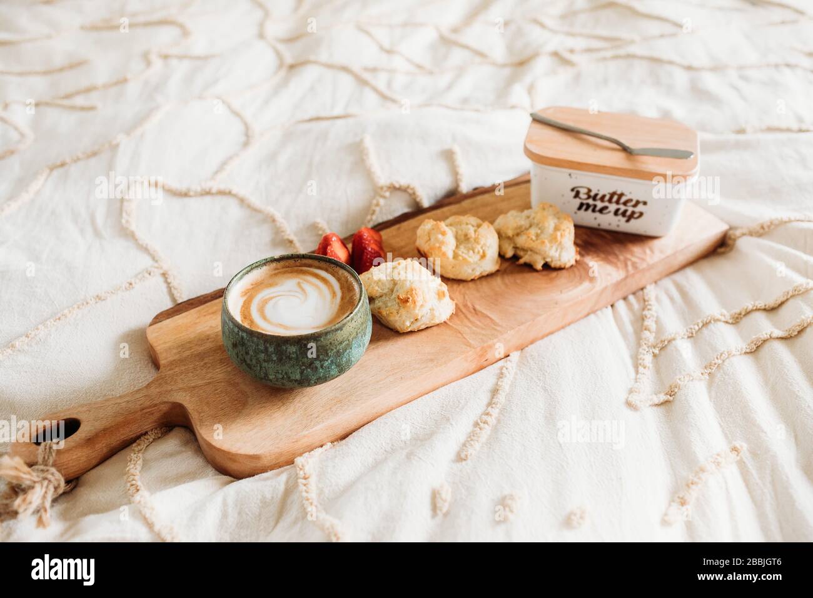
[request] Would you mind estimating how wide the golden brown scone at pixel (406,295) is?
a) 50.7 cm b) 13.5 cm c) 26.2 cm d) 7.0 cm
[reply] d) 7.0 cm
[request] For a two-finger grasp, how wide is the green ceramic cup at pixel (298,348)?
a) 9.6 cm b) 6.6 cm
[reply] a) 9.6 cm
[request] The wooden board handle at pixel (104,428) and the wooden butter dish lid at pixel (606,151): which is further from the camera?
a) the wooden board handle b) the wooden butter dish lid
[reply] b) the wooden butter dish lid
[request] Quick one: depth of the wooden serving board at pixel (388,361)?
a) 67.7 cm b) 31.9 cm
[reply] a) 67.7 cm
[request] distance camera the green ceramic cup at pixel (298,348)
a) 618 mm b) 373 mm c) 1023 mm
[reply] a) 618 mm
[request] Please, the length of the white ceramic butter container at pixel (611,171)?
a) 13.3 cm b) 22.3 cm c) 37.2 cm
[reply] a) 13.3 cm
